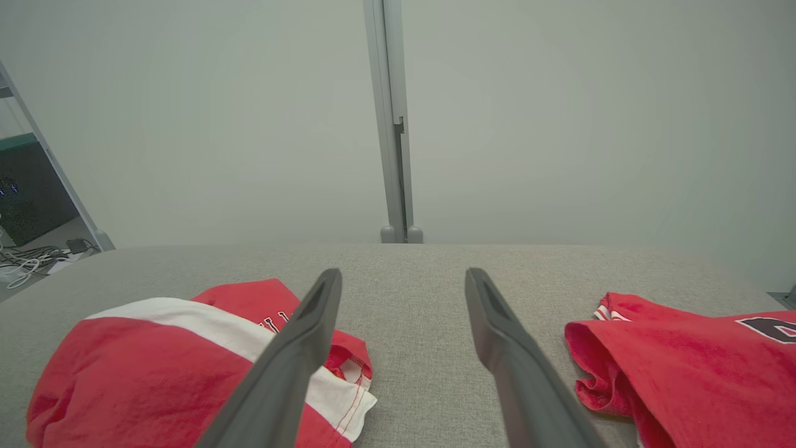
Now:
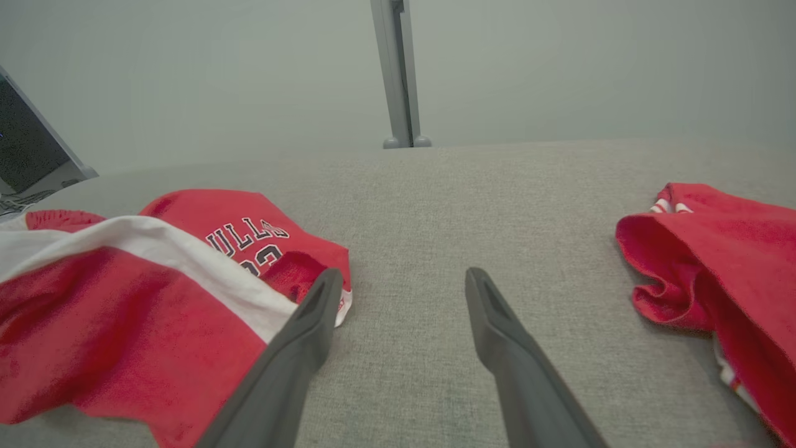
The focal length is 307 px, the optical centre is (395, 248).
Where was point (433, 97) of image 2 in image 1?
[425, 196]
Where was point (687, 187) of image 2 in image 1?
[621, 297]
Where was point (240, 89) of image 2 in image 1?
[259, 179]
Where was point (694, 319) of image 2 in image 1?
[616, 408]
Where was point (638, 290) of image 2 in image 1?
[578, 382]
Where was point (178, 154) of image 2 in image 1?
[190, 228]
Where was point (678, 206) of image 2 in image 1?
[612, 313]
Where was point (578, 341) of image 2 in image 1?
hidden
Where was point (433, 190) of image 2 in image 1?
[424, 287]
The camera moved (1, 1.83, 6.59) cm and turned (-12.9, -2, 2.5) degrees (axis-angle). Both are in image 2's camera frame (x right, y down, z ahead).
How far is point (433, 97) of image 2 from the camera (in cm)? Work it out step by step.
Match in image 1: (425, 196)
Lens distortion: small
With the camera's turn undone = (425, 196) rotated by (12.9, 2, -2.5) degrees = (434, 119)
Parallax in y = 119 − 97 = 22 px
Pixels from centre = 119 − 248 = -129 px
Depth = (focal length × move down − pixels from centre × move ahead) ÷ parallax = (307 × 1.83 − (-129) × 6.59) ÷ 22 = (561.81 − (-850.11)) ÷ 22 = 1411.92 ÷ 22 = 64.2 cm
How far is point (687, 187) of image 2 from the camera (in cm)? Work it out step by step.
Match in image 1: (621, 297)
Lens distortion: too large to triangulate
Depth ≈ 22.6 cm
